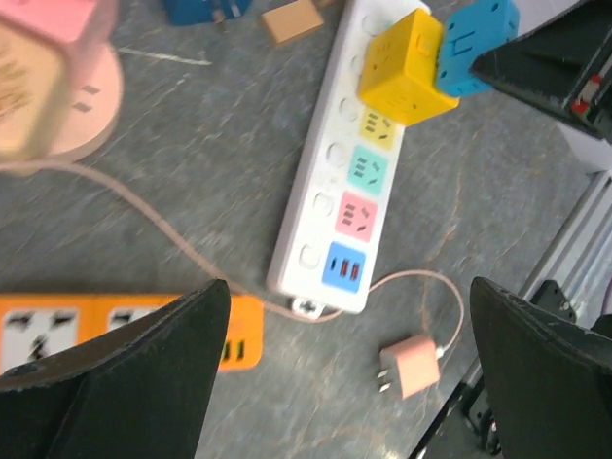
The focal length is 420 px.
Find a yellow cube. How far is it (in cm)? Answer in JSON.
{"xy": [396, 89], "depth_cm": 32.5}
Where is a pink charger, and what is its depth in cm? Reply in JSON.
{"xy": [72, 23], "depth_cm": 20.1}
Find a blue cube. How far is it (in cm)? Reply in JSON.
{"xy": [482, 24], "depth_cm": 28.9}
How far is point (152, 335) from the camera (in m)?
0.094
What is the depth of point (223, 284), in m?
0.142
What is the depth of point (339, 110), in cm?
34.2
